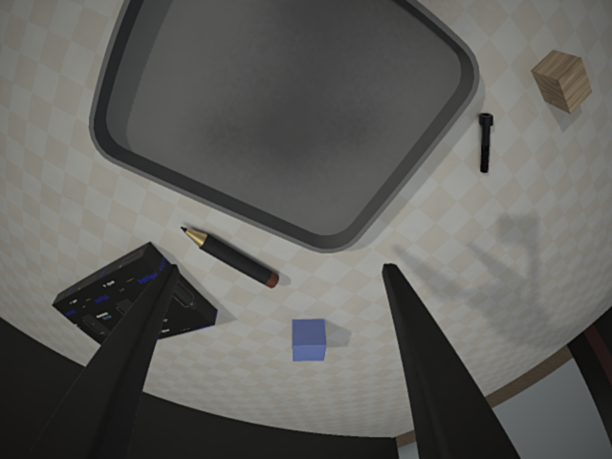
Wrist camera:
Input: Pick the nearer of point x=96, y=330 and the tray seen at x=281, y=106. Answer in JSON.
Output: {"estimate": "tray seen at x=281, y=106"}
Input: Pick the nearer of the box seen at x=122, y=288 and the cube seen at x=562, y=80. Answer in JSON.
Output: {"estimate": "cube"}
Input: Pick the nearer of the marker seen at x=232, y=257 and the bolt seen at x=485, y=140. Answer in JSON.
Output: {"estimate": "bolt"}
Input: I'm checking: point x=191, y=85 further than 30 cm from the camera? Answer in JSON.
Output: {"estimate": false}
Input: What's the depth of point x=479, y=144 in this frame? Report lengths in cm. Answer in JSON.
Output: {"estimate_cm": 21.4}
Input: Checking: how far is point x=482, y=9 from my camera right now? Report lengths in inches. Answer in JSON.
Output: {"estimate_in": 5.8}
